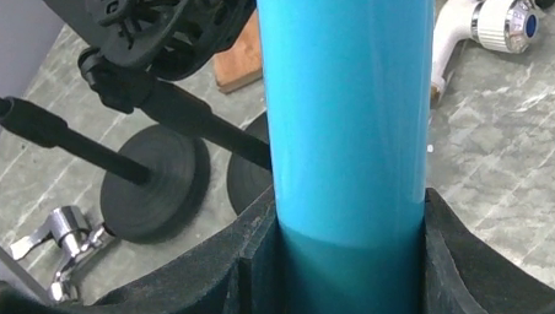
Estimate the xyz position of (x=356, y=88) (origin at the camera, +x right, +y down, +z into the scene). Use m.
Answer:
(0.014, -0.012, 0.091)

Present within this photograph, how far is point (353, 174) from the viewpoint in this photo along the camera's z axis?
9.8 centimetres

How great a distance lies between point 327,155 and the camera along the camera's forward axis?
0.321 feet

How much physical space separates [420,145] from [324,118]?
0.069ft

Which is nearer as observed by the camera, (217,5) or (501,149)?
(217,5)

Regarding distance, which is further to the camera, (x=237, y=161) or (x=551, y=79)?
(x=237, y=161)

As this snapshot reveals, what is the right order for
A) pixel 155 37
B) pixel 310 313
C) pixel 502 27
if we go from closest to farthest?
pixel 310 313 < pixel 155 37 < pixel 502 27

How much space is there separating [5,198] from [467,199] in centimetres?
51.3

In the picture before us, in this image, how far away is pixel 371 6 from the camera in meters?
0.085

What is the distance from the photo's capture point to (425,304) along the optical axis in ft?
0.355

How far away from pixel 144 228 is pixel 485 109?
29.8 cm

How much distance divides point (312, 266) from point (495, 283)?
0.043m

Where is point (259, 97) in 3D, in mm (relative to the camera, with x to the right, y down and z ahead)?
(-14, -52, 474)

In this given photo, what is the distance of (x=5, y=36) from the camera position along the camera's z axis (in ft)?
2.279

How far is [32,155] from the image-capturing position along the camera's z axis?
0.639 m

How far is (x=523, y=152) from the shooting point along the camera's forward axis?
0.326 metres

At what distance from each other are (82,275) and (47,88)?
0.819 feet

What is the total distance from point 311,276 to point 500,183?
0.845 feet

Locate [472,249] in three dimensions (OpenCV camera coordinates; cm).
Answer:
(3.5, 1.7, 9.1)

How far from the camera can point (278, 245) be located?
116 millimetres

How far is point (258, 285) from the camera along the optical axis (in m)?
0.098

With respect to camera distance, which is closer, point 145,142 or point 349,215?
point 349,215

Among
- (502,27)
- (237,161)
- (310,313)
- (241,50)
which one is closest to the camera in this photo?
(310,313)
